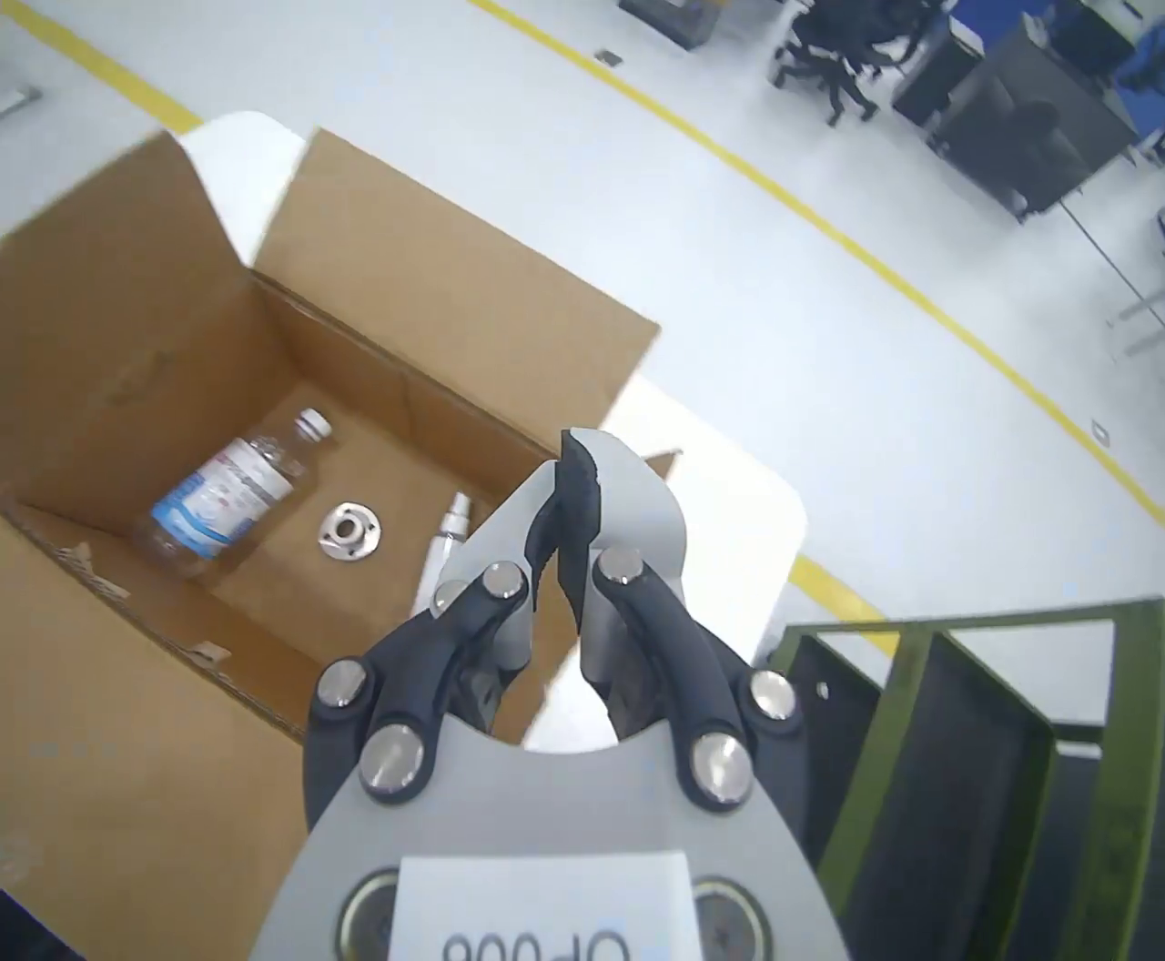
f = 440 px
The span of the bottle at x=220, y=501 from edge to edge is 6.4 cm.
